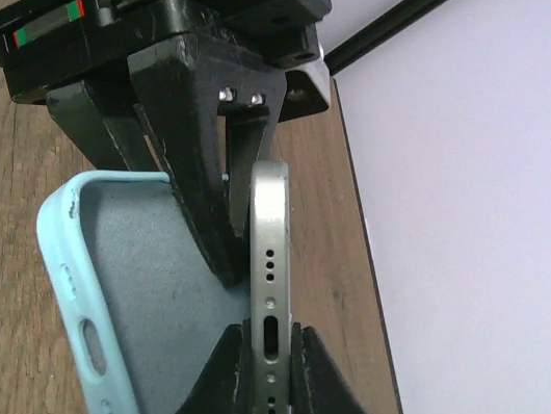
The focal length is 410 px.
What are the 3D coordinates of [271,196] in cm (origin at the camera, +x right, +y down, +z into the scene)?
(-0.1, -0.2, 8.6)

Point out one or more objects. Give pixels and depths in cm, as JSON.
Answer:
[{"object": "light blue phone case", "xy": [100, 300], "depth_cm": 8.3}, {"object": "silver-edged phone", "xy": [270, 257], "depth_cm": 8.4}]

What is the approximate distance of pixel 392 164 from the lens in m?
0.639

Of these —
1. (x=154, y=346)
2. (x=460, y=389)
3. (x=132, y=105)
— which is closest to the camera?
(x=154, y=346)

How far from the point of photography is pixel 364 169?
0.675m

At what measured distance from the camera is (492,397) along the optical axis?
484mm

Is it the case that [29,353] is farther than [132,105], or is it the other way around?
[29,353]

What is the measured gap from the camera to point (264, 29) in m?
0.127

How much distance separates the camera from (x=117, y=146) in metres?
0.120

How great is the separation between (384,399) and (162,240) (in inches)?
19.09

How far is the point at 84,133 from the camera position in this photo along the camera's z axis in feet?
0.398

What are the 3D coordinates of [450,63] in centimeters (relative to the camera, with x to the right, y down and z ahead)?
(26.0, -21.2, 59.8)

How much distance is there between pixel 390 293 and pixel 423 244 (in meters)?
0.089

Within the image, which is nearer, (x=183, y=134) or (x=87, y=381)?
(x=87, y=381)

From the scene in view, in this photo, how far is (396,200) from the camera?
62.2 centimetres

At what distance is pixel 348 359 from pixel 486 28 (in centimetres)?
49.0

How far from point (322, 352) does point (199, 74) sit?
0.073 metres

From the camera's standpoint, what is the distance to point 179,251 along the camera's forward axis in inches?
4.72
